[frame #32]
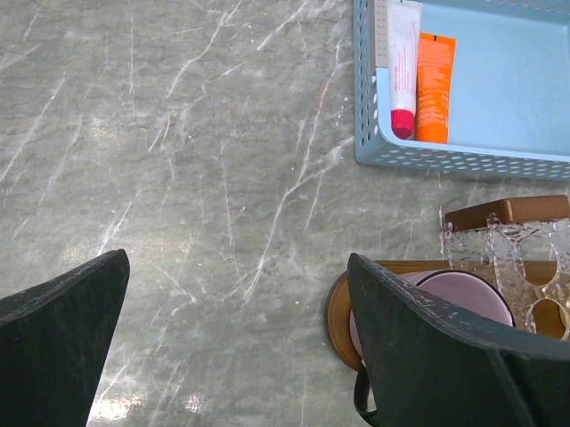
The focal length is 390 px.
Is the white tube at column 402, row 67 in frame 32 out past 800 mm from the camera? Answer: no
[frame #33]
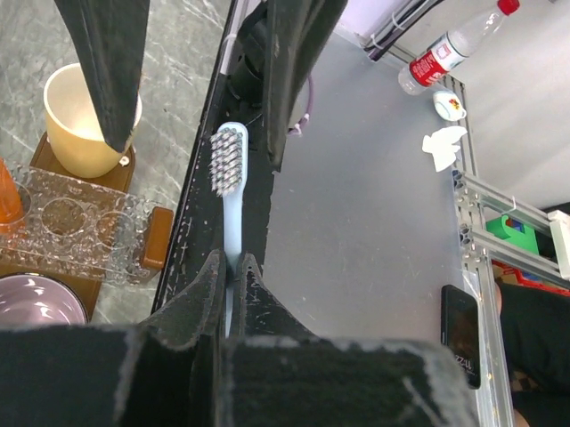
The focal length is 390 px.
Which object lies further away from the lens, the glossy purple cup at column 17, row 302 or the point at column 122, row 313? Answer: point at column 122, row 313
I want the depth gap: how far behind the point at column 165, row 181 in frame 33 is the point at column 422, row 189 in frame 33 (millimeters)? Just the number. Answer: 258
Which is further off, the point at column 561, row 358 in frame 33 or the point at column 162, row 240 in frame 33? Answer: point at column 561, row 358 in frame 33
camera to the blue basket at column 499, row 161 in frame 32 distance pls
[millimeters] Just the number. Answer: 348
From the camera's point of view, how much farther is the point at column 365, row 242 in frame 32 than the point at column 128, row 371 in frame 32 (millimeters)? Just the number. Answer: 69
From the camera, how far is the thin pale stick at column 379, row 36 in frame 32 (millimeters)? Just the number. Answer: 342
